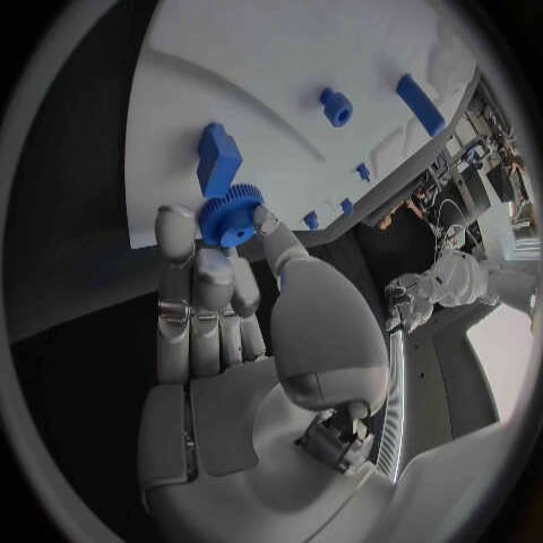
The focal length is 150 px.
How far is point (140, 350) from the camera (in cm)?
29.9
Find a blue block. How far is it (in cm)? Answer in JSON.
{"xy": [220, 153], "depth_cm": 5.2}
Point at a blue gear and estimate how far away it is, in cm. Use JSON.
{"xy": [226, 221], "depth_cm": 11.6}
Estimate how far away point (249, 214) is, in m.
0.120
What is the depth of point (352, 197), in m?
0.264
